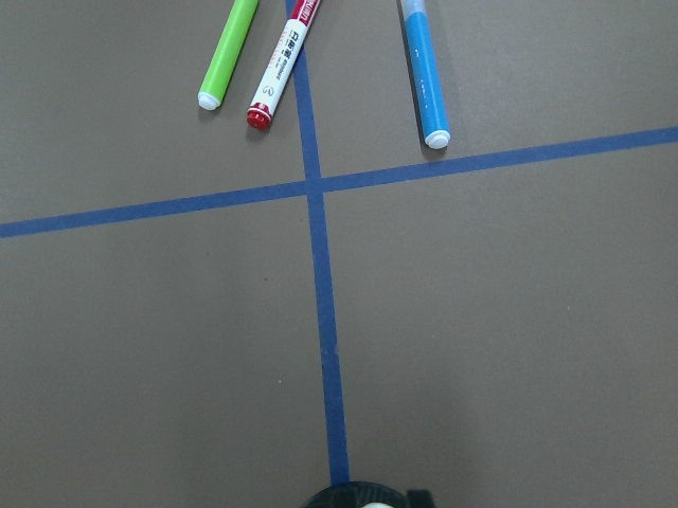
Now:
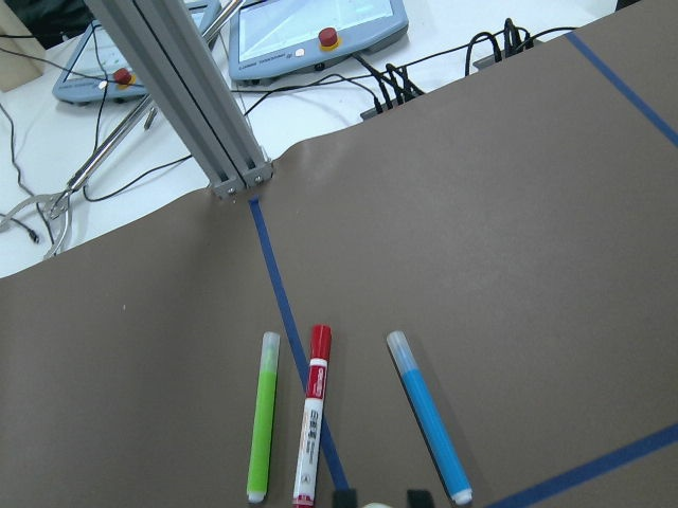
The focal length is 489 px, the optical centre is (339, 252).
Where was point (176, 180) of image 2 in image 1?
out of view
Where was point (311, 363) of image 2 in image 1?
out of view
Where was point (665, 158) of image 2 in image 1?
out of view
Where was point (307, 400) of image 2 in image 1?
[290, 21]
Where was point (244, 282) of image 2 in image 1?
out of view
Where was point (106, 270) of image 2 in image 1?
out of view
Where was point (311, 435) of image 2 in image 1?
[286, 53]
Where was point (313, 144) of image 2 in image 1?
out of view
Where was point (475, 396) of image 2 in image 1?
[482, 57]
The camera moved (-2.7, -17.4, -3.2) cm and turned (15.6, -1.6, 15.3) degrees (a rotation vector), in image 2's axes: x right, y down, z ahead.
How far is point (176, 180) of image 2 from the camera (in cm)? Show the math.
Same point in image 1: out of view, so can't triangulate
Estimated depth ≈ 74.7 cm
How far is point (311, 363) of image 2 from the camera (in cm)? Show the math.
Same point in image 1: out of view, so can't triangulate
Estimated depth ≈ 41.5 cm
